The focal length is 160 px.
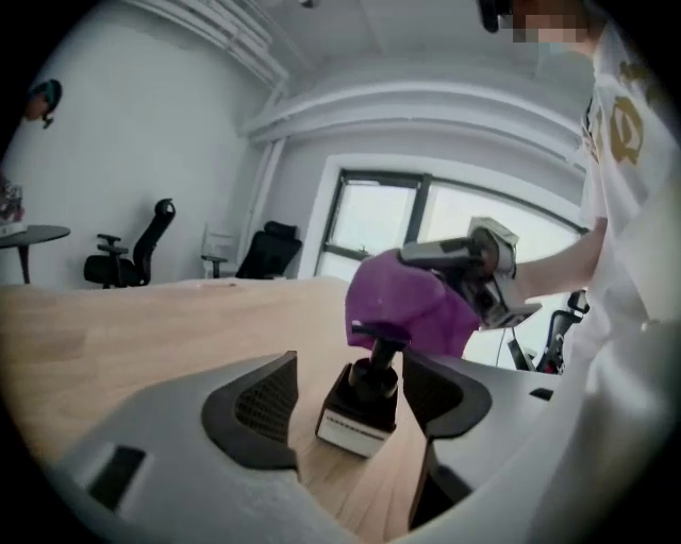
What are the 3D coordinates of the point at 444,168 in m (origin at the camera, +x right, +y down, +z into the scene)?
(0.782, -0.843, 1.045)

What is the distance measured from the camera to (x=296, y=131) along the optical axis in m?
1.220

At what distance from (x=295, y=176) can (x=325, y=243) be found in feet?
2.624

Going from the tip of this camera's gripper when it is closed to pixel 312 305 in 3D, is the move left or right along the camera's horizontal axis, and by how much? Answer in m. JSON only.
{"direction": "left", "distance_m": 0.112}

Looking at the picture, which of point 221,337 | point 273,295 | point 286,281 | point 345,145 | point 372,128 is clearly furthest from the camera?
point 345,145

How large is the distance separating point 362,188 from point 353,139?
48.4cm

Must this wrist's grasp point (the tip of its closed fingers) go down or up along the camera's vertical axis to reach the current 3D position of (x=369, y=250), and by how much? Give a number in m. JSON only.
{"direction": "up", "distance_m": 0.277}

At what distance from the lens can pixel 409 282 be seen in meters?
0.155

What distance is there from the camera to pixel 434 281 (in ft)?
0.520

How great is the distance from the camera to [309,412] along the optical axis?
0.491ft

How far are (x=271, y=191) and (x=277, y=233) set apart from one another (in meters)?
0.658

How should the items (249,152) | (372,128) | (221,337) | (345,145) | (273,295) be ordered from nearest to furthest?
(221,337) → (273,295) → (372,128) → (345,145) → (249,152)

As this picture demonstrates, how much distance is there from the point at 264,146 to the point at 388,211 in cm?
175.4

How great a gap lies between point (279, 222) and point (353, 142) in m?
1.096

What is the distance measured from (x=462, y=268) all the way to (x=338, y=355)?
0.797ft

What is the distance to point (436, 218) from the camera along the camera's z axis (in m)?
1.276

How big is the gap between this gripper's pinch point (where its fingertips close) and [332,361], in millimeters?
176

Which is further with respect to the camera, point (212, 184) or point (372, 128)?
point (212, 184)

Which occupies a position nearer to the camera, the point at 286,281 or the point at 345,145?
the point at 286,281

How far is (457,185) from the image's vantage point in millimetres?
1150

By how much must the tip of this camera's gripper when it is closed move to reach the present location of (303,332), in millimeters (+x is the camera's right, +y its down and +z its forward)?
(-98, 71, 212)

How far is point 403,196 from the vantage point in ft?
4.513

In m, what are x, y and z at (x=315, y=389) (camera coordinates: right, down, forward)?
(-0.042, 0.157, 0.188)

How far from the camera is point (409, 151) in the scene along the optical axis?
104.0 cm

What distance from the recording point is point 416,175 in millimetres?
1268

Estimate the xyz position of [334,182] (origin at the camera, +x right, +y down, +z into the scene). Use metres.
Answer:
(-0.125, -0.943, 1.537)

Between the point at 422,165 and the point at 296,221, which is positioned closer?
the point at 422,165
